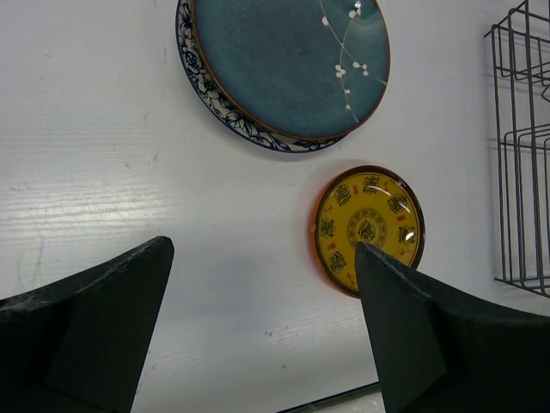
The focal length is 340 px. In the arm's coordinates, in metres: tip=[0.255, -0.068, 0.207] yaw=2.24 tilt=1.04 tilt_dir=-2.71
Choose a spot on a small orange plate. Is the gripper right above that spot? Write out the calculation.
Small orange plate: pixel (367, 206)
Spot straight below the gripper: (196, 246)
Offset right in the image ≈ 0.193 m
Offset up in the image ≈ 0.047 m
Image right, in the arm's axes = (cos(yaw), sin(yaw)) = (cos(2.24), sin(2.24)) = (-0.620, 0.784)
Image up, in the arm's axes = (-sin(yaw), cos(yaw)) = (-0.784, -0.620)
Move = offset right * image right + offset up * image up = 0.193 * (-0.620, 0.784) + 0.047 * (-0.784, -0.620) = (-0.157, 0.122) m
Goal = tip + move = (0.255, -0.068) + (-0.157, 0.122) = (0.098, 0.054) m
Distance to move = sqrt((-0.157)^2 + 0.122^2) = 0.199 m
Lined up (within 0.02 m)? 0.199 >= 0.02, so no
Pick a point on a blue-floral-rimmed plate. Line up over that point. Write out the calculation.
Blue-floral-rimmed plate: pixel (207, 89)
Spot straight below the gripper: (196, 246)
Offset right in the image ≈ -0.001 m
Offset up in the image ≈ 0.140 m
Image right, in the arm's axes = (cos(yaw), sin(yaw)) = (cos(2.24), sin(2.24)) = (-0.620, 0.784)
Image up, in the arm's axes = (-sin(yaw), cos(yaw)) = (-0.784, -0.620)
Move = offset right * image right + offset up * image up = -0.001 * (-0.620, 0.784) + 0.140 * (-0.784, -0.620) = (-0.109, -0.088) m
Goal = tip + move = (0.255, -0.068) + (-0.109, -0.088) = (0.146, -0.156) m
Distance to move = sqrt((-0.109)^2 + (-0.088)^2) = 0.140 m
Lined up to begin with (within 0.02 m)? 0.140 >= 0.02, so no
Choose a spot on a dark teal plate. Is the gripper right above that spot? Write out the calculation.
Dark teal plate: pixel (302, 64)
Spot straight below the gripper: (196, 246)
Offset right in the image ≈ 0.096 m
Offset up in the image ≈ 0.186 m
Image right, in the arm's axes = (cos(yaw), sin(yaw)) = (cos(2.24), sin(2.24)) = (-0.620, 0.784)
Image up, in the arm's axes = (-sin(yaw), cos(yaw)) = (-0.784, -0.620)
Move = offset right * image right + offset up * image up = 0.096 * (-0.620, 0.784) + 0.186 * (-0.784, -0.620) = (-0.205, -0.040) m
Goal = tip + move = (0.255, -0.068) + (-0.205, -0.040) = (0.050, -0.108) m
Distance to move = sqrt((-0.205)^2 + (-0.040)^2) = 0.209 m
Lined up (within 0.02 m)? 0.209 >= 0.02, so no
